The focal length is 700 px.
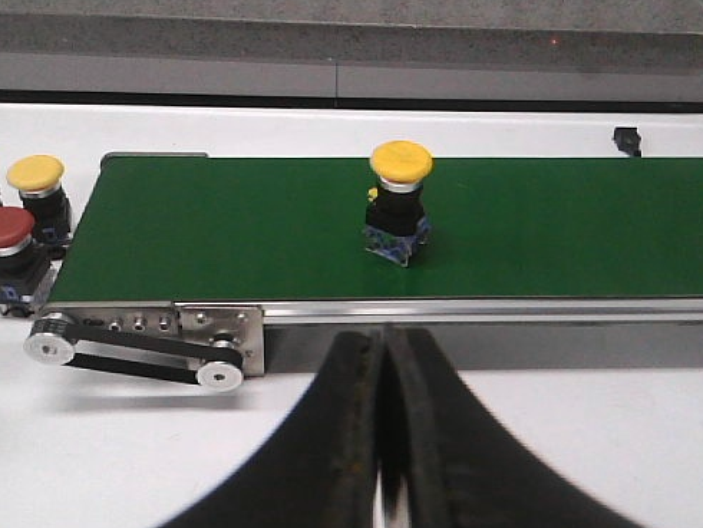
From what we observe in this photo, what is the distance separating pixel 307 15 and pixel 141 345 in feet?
1.23

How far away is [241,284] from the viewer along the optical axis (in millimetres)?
445

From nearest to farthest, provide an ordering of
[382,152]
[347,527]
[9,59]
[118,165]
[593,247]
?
[347,527]
[382,152]
[593,247]
[118,165]
[9,59]

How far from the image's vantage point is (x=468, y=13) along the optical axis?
667mm

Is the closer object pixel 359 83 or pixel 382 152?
pixel 382 152

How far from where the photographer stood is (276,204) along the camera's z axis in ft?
1.65

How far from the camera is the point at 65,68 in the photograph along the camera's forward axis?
69.2cm

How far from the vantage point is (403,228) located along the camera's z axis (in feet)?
1.45

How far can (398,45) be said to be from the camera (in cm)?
66.5

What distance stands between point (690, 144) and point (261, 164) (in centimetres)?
43.2

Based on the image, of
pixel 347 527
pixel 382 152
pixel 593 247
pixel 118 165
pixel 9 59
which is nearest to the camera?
pixel 347 527

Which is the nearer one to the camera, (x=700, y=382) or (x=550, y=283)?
(x=550, y=283)

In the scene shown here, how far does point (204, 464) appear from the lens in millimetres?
435

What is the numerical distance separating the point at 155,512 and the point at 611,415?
287 millimetres

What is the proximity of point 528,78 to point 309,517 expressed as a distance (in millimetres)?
686

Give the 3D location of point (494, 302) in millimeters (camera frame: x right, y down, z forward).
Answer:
(90, 24, 442)

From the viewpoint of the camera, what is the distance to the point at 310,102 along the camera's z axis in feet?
2.35

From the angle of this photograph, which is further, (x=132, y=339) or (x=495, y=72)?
(x=495, y=72)

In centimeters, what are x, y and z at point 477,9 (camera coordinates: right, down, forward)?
(12.4, -25.1, 67.6)

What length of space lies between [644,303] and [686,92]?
367 mm

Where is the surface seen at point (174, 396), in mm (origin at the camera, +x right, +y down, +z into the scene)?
(-114, 85, 468)

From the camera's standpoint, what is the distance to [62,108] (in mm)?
706

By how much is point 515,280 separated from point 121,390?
0.27 m
